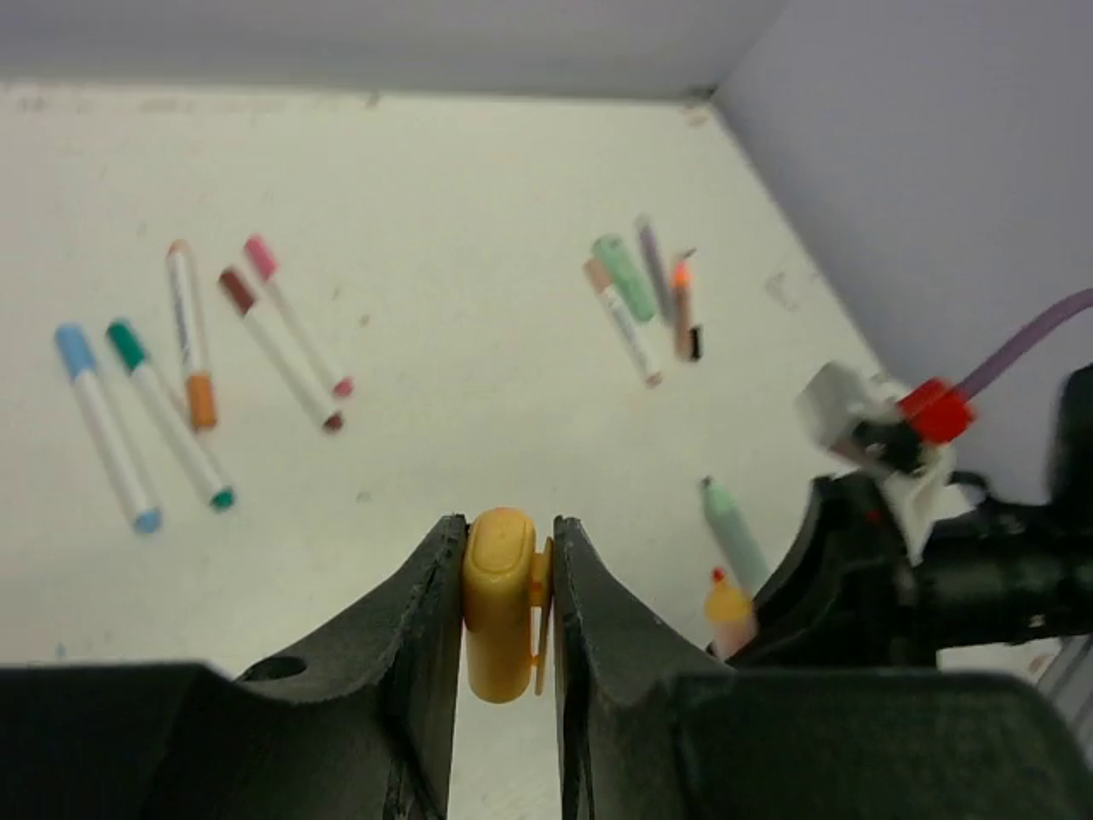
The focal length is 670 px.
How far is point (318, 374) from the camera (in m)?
0.420
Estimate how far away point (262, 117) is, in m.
0.489
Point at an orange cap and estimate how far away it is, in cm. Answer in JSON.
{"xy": [497, 602], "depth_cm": 12.8}
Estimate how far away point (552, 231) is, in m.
0.578
